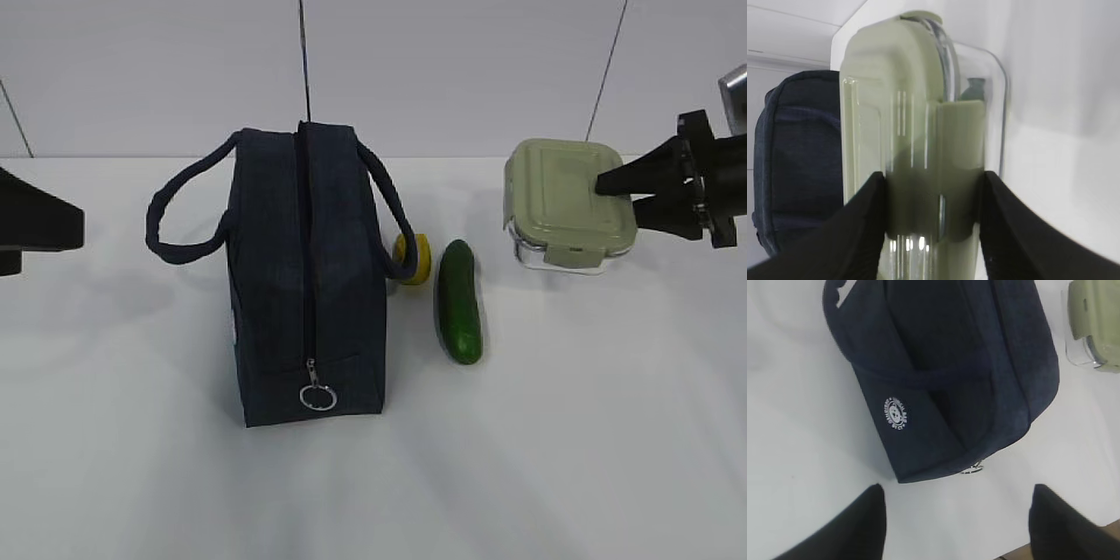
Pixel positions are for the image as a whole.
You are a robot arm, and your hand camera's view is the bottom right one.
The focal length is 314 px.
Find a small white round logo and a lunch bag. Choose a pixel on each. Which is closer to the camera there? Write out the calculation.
Small white round logo: at (896, 413), depth ~ 21.7 cm
Lunch bag: at (940, 376), depth ~ 16.0 cm
Comparison: 16.0 < 21.7
Closer to the camera: lunch bag
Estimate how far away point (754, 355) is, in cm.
24.3
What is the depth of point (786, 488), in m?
0.230
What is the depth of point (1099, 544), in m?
0.079
